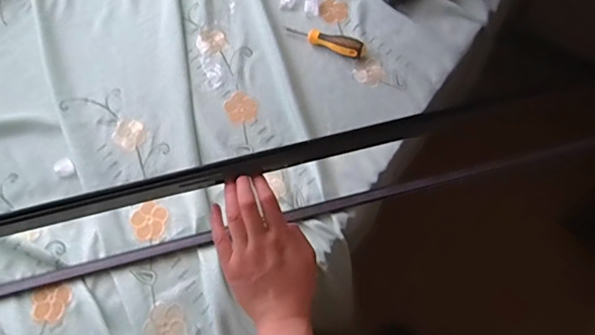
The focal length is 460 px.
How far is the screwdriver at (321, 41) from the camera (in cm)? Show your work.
Edges: (285, 29), (366, 52)
Actual span across the view: about 15.3 cm
Span in pixels = sqrt((366 - 285)^2 + (52 - 29)^2) = 84 px
Distance = focal length * actual span / span in pixels = 460 * 15.3 / 84 = 83.8 cm
